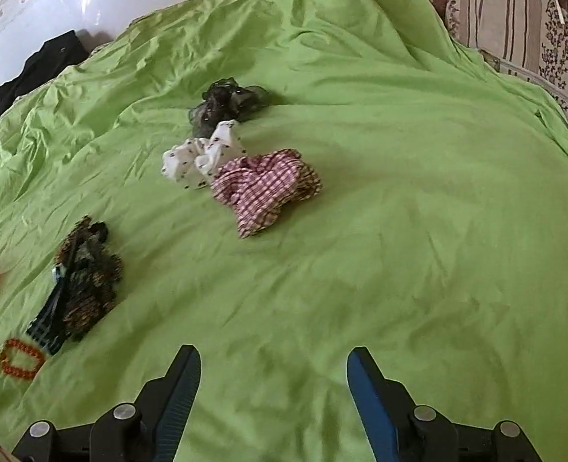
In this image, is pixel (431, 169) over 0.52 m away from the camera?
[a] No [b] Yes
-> a
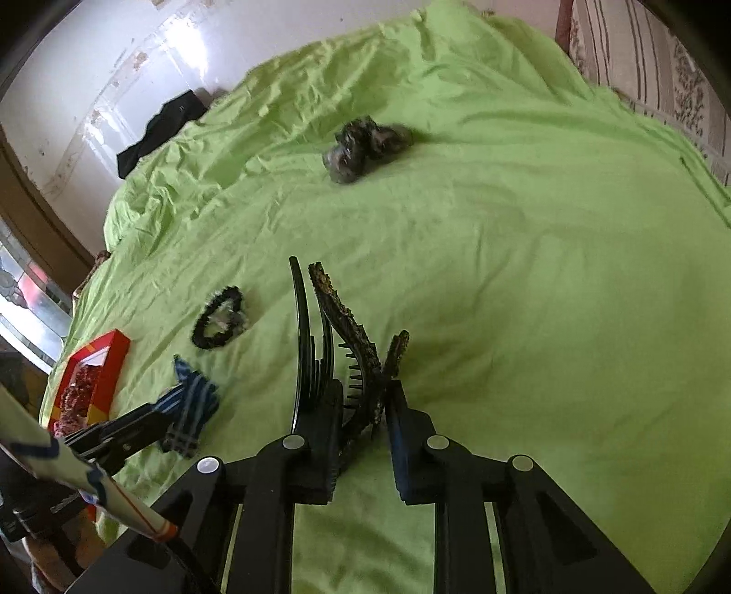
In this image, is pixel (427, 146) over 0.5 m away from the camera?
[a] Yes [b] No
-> b
